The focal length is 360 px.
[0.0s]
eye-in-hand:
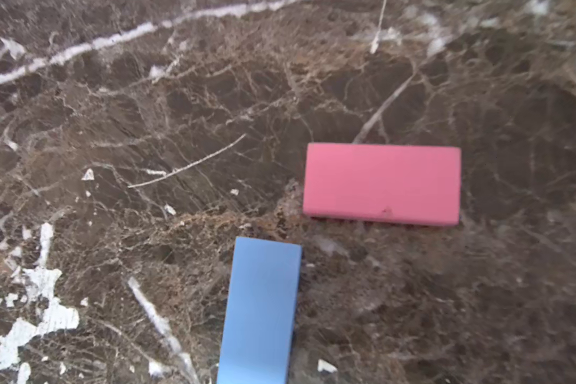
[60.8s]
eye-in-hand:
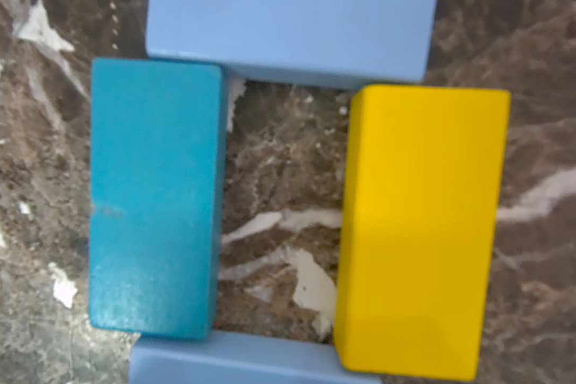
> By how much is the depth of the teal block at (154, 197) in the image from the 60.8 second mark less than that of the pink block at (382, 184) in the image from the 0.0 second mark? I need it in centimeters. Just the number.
6.3
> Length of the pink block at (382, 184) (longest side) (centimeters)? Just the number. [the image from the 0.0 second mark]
6.1
